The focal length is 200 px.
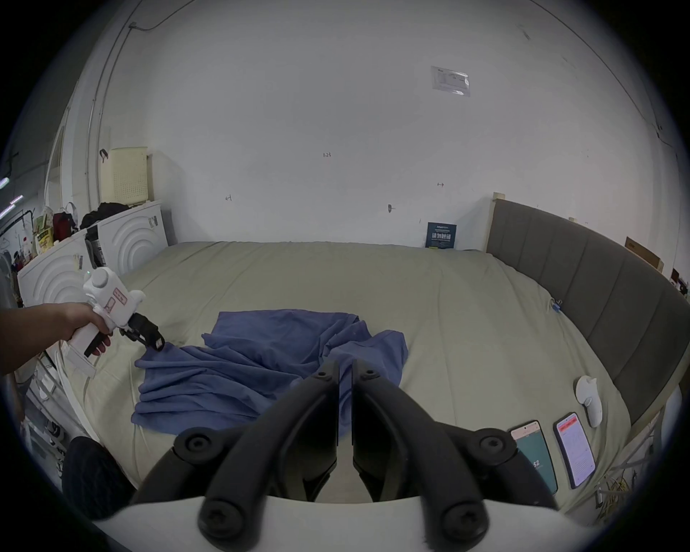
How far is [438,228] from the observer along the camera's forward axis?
1.048 meters

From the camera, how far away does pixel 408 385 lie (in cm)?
31.6

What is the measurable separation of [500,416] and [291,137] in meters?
1.319

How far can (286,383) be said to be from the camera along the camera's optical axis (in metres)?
0.286

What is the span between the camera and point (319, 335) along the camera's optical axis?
41.1cm

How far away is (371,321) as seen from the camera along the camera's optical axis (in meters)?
0.477

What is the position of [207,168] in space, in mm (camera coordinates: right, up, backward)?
(-889, 701, -1005)

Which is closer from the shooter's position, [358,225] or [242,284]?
[242,284]

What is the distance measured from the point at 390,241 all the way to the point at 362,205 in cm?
25.1

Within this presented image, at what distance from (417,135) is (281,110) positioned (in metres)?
0.741

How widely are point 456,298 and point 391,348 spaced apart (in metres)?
0.323

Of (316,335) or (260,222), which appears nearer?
(316,335)

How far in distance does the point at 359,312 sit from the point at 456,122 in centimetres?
109.6

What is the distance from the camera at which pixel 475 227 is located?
1007 millimetres

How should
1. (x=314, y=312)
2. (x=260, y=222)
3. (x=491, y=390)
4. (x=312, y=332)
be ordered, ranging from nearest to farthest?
(x=491, y=390), (x=312, y=332), (x=314, y=312), (x=260, y=222)

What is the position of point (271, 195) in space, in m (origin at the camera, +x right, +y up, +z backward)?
(-0.419, 0.463, -1.061)

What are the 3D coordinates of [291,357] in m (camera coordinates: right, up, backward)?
(-0.103, -0.154, -0.361)

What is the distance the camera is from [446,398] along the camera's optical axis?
0.922 ft

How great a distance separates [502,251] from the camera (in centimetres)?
78.2

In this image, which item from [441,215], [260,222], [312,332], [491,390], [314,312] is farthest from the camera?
[260,222]

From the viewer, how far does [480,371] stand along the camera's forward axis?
0.319m

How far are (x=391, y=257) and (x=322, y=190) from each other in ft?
1.713

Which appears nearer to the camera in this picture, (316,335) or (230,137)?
(316,335)
